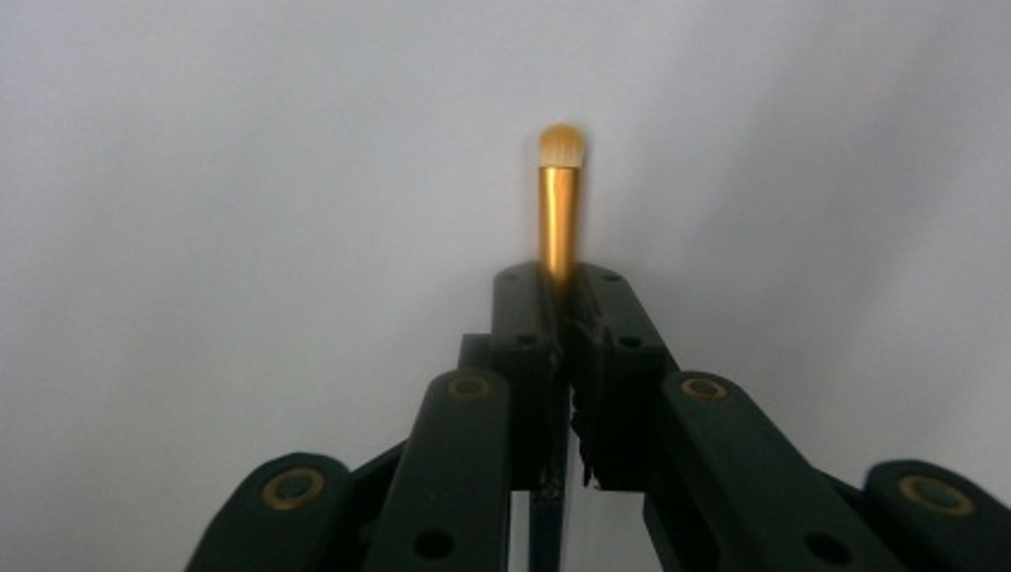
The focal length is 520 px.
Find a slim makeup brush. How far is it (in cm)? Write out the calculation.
Position in the image: (563, 148)
Endpoints: (561, 125), (561, 303)
Size in pixels = 303 - 125 = 178 px
Actual size ≈ 3.5 cm
Depth = focal length · actual size / size in pixels = 520 · 3.5 / 178 = 10.2 cm
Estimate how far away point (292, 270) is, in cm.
11.0
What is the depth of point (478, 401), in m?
0.07
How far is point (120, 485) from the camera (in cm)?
11.9
